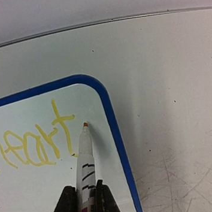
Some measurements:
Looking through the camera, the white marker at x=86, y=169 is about 0.10 metres away.
